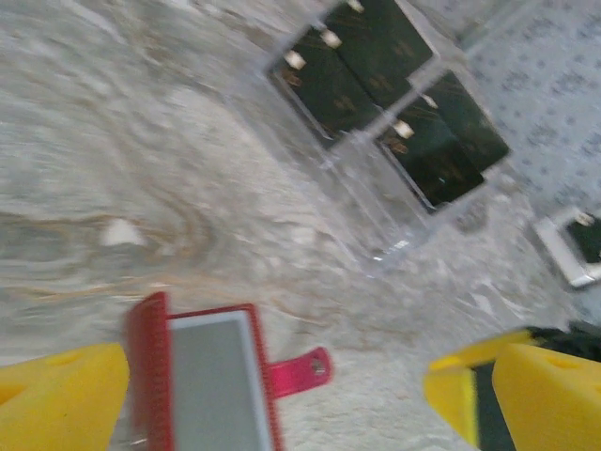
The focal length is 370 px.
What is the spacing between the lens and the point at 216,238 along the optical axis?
0.253 metres

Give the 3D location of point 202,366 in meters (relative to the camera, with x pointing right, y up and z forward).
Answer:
(-0.059, -0.080, 0.209)

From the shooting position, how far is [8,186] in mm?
196

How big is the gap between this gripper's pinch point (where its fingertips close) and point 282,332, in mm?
167

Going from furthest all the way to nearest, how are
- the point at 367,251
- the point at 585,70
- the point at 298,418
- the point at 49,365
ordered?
the point at 585,70, the point at 367,251, the point at 298,418, the point at 49,365

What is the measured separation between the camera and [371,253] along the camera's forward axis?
1.092 feet

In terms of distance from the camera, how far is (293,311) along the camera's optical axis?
26.6 cm

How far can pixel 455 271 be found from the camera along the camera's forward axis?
15.56 inches

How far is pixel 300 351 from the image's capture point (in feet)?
0.844

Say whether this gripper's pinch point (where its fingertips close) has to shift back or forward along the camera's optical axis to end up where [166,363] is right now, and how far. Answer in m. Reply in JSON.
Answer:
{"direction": "forward", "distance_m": 0.100}

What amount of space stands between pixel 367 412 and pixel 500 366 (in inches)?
8.08

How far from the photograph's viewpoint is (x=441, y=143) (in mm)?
299

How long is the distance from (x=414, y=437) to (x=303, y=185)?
0.219 metres

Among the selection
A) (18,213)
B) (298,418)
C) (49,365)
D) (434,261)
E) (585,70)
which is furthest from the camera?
(585,70)

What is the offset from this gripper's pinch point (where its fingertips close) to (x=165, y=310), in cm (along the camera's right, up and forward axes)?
(-7.7, -1.1, 10.6)

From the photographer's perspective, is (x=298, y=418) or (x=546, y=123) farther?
(x=546, y=123)

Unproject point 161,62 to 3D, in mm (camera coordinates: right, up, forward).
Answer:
(-111, 126, 282)

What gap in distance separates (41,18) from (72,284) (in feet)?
0.594

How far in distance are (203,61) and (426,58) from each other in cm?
18.3

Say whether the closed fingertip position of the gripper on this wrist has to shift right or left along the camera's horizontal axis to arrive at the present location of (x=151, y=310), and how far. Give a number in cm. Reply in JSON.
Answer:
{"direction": "left", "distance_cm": 8.4}

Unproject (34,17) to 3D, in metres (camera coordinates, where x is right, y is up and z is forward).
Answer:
(-0.177, 0.136, 0.239)

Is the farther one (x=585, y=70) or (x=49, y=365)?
(x=585, y=70)

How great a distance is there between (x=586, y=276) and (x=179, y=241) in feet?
0.738

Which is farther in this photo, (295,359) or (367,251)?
(367,251)

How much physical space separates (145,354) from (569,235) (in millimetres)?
224

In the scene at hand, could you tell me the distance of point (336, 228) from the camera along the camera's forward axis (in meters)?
0.320

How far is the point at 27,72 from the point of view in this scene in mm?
223
